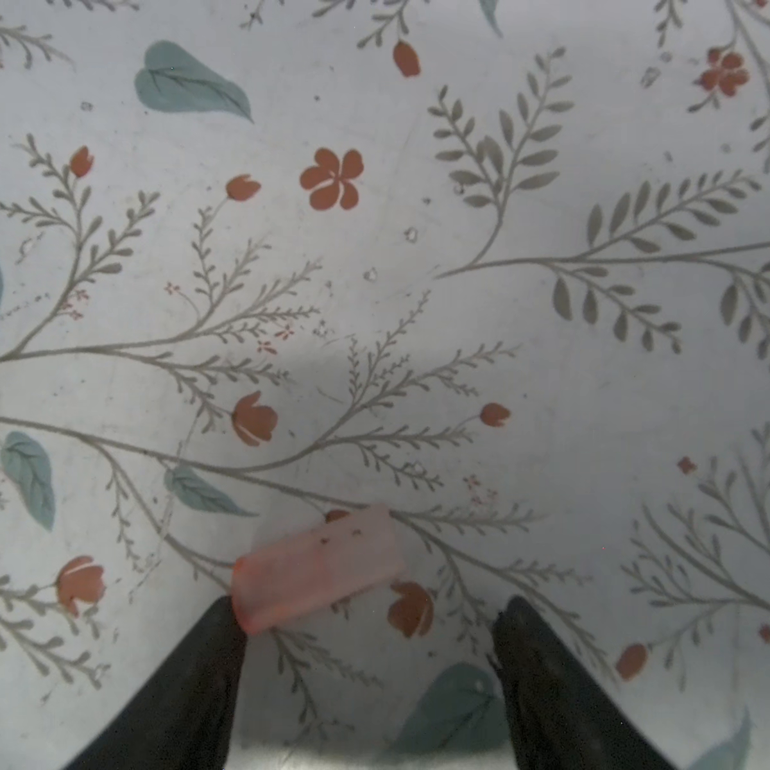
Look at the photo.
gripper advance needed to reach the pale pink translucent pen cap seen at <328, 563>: 1 cm
